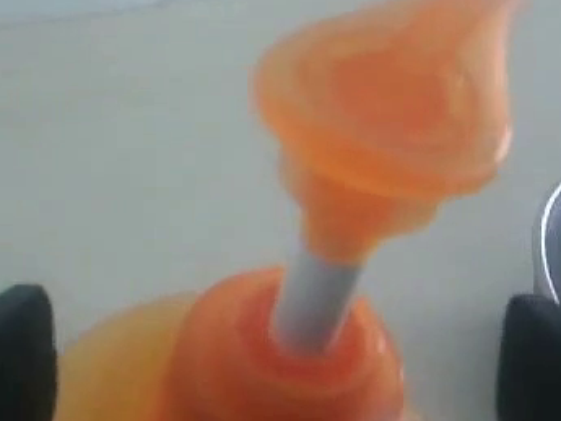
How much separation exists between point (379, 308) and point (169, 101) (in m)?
0.21

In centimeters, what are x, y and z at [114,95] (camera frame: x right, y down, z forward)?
(-11.4, -8.0, 54.9)

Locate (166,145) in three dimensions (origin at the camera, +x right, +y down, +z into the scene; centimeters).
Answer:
(-7.4, -4.2, 52.0)

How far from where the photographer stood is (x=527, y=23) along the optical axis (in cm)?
71.5

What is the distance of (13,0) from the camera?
0.55m

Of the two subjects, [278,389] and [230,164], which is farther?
[230,164]

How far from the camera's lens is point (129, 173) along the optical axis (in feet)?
1.63

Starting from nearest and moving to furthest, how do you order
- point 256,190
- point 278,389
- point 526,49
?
1. point 278,389
2. point 256,190
3. point 526,49

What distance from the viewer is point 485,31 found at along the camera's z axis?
2.161 feet

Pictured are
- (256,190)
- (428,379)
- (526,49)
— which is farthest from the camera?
(526,49)

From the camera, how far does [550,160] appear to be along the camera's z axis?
575mm

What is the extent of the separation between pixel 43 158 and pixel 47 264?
0.09 meters

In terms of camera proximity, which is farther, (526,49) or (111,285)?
(526,49)

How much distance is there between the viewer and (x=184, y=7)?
636 millimetres

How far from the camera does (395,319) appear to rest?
1.472 ft

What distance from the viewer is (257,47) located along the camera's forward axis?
616mm

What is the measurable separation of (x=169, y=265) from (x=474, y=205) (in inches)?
8.17

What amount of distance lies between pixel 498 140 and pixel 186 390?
0.47m

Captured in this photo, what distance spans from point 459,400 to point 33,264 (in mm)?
235

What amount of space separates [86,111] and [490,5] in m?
0.38

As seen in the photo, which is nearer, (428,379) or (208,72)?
(428,379)

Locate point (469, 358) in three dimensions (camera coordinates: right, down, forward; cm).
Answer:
(10.2, 8.0, 43.7)

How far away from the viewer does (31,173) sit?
48.4 cm
